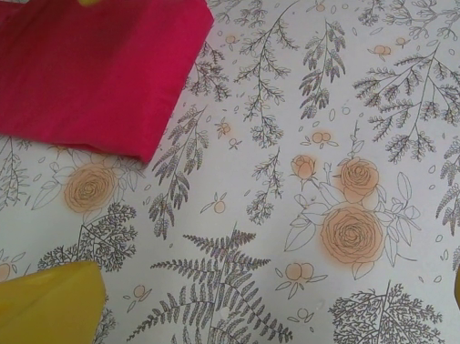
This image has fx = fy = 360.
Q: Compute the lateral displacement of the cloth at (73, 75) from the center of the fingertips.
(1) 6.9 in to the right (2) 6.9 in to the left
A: (2) 6.9 in to the left
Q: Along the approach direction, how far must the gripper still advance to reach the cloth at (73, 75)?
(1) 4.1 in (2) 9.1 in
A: (2) 9.1 in
